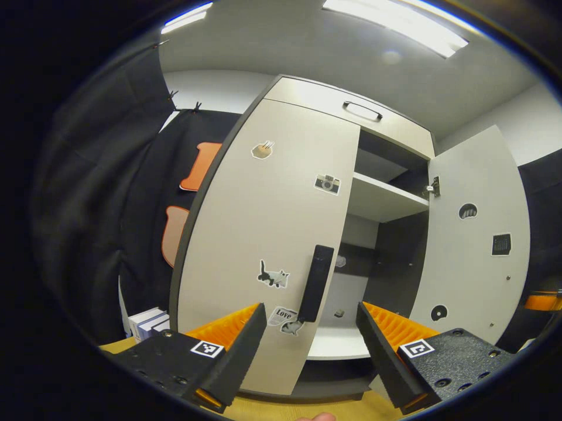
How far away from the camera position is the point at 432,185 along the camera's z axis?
36.5 cm

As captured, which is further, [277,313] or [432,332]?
[277,313]

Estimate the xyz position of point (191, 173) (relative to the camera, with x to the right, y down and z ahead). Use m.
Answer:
(-0.446, -0.204, 0.834)

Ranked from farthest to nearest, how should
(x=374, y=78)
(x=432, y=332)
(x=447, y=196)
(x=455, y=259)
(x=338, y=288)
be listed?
1. (x=374, y=78)
2. (x=338, y=288)
3. (x=447, y=196)
4. (x=455, y=259)
5. (x=432, y=332)

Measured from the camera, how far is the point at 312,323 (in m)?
0.264

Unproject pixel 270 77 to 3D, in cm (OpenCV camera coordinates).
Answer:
(-19.6, -162.1, 153.6)

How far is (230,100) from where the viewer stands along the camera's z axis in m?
1.366

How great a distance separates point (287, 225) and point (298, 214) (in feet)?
0.090

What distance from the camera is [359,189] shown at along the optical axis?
1.314ft

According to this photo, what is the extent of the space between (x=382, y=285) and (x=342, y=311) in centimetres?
24.7

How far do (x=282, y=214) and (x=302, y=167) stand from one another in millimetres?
105

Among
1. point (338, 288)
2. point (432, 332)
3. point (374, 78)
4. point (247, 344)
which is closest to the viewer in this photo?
point (432, 332)

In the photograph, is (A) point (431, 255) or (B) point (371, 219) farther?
(B) point (371, 219)

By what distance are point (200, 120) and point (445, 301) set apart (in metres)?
1.368

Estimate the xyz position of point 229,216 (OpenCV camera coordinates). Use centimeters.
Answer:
(-8.3, 1.1, 29.4)

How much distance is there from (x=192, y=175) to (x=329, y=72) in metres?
1.782

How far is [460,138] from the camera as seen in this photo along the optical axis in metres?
1.198

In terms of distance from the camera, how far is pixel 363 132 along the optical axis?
40.2 centimetres

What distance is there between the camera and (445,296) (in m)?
0.223

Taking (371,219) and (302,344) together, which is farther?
(371,219)

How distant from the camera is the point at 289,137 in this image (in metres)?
0.346

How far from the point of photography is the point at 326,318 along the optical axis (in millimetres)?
568

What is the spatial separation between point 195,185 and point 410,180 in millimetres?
881
